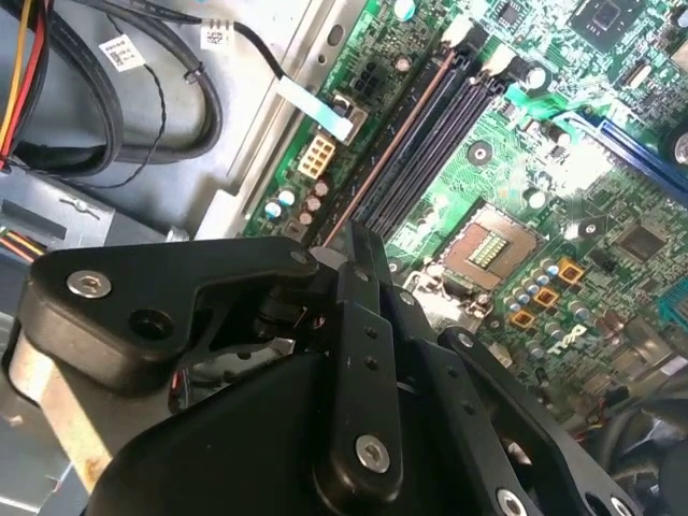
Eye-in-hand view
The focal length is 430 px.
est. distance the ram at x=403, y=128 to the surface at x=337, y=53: 2 inches
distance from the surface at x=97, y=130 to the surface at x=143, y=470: 8 inches
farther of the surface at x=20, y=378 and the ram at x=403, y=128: the ram at x=403, y=128
